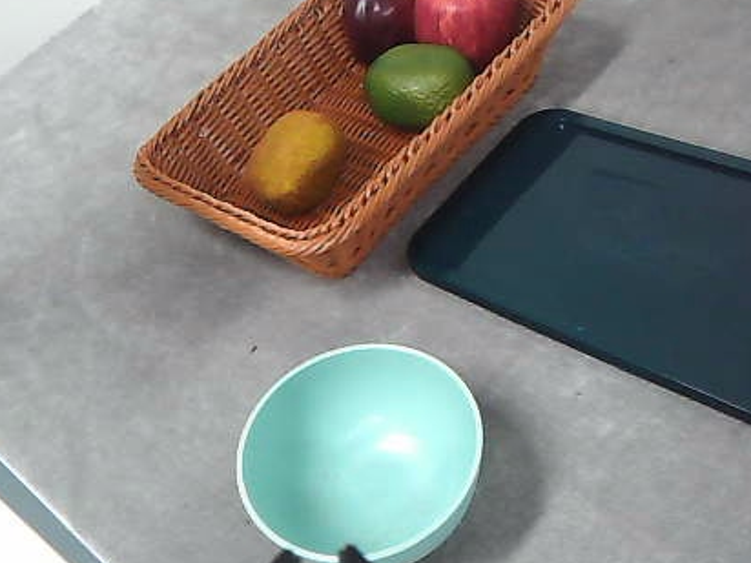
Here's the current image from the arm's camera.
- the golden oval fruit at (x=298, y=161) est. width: 2 inches
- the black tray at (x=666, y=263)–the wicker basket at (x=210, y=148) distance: 12 inches
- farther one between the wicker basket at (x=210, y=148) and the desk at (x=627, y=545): the wicker basket
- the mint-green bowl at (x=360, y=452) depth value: 17 inches
